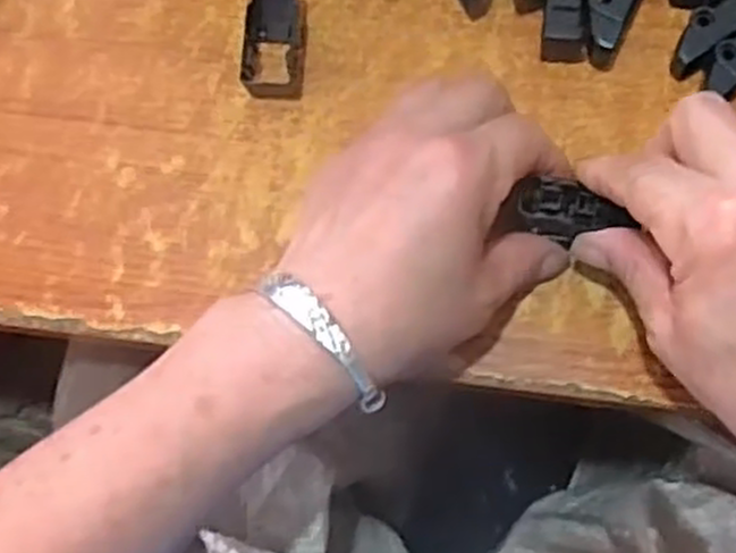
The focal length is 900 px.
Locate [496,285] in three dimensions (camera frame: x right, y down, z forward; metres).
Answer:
(0.047, 0.003, 0.326)

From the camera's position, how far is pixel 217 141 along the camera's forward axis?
39.5 cm

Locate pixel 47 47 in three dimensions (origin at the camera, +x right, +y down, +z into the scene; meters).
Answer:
(-0.142, -0.103, 0.413)

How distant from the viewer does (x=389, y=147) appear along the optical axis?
1.022 feet

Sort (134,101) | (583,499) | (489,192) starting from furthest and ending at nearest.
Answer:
(583,499) → (134,101) → (489,192)

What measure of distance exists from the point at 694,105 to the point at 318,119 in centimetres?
16.4

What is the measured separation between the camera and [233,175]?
0.391m

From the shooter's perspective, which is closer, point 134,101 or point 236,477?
point 236,477

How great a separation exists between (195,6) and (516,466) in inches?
21.57

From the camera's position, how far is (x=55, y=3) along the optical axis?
41.8 centimetres

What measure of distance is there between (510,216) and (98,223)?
0.176 m

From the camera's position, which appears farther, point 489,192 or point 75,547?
point 489,192

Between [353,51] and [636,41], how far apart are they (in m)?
0.127

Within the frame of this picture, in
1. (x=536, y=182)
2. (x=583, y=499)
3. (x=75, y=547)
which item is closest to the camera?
(x=75, y=547)

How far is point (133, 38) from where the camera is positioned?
0.410 meters

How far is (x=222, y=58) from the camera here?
15.80 inches

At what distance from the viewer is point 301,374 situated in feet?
0.953

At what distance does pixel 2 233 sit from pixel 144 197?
6.0 cm

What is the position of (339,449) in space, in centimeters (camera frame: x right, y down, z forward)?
(-1.3, 8.3, 44.3)

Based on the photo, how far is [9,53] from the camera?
414 mm

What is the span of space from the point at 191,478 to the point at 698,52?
0.262 m

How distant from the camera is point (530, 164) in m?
0.321

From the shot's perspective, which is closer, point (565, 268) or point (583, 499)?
point (565, 268)
